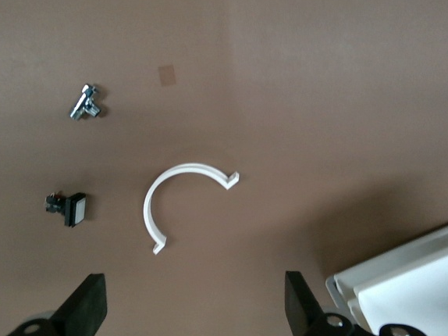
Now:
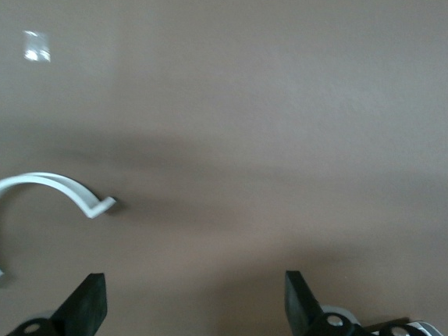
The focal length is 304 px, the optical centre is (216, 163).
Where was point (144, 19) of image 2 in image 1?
[242, 40]
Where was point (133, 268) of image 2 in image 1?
[256, 218]
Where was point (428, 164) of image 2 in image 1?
out of view
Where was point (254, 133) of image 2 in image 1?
[332, 107]
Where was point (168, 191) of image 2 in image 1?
[275, 160]
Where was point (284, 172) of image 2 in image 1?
[357, 130]
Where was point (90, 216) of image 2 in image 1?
[227, 187]
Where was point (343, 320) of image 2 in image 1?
on the gripper
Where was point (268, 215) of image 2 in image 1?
[348, 163]
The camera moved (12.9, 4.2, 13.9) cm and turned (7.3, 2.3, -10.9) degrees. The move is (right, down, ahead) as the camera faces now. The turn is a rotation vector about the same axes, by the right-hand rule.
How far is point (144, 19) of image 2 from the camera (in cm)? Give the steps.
Match in image 1: (242, 40)
Lens distortion: small
Corrected for the turn = (242, 40) rotated by (-7.3, -2.3, 10.9) degrees = (247, 89)
Shift in x = 247 - 144 = 103 px
Pixels from centre = 247 - 216 = 31 px
Depth = (focal length * move right - pixels from centre * move ahead) / shift = (304 * 12.9 - 31 * 13.9) / 103 = (3921.6 - 430.9) / 103 = 3490.7 / 103 = 33.9 cm
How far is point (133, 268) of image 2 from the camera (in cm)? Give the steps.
Match in image 1: (256, 218)
Lens distortion: small
Corrected for the turn = (256, 218) rotated by (-7.3, -2.3, 10.9) degrees = (230, 264)
Shift in x = 230 - 133 = 97 px
Pixels from centre = 230 - 216 = 14 px
Depth = (focal length * move right - pixels from centre * move ahead) / shift = (304 * 12.9 - 14 * 13.9) / 97 = (3921.6 - 194.6) / 97 = 3727 / 97 = 38.4 cm
